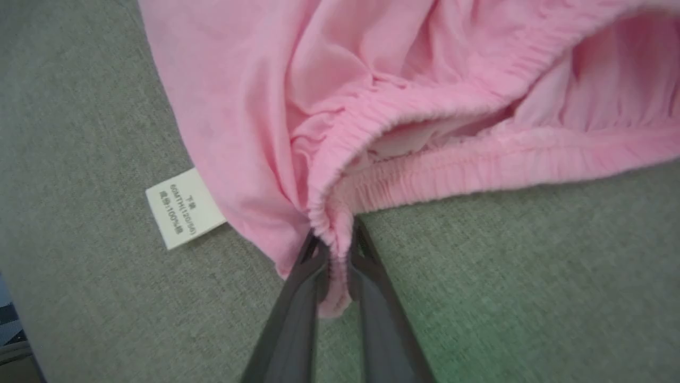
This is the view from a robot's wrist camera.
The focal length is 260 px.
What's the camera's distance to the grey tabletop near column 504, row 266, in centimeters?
About 9.3 centimeters.
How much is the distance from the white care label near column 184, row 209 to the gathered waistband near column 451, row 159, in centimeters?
Approximately 10.3 centimeters.
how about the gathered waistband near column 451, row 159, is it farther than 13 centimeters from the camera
No.
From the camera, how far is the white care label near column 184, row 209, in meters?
It's 0.104 meters away.
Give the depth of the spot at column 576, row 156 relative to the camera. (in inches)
Estimated at 3.4 inches.
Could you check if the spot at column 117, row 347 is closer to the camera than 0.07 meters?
No.
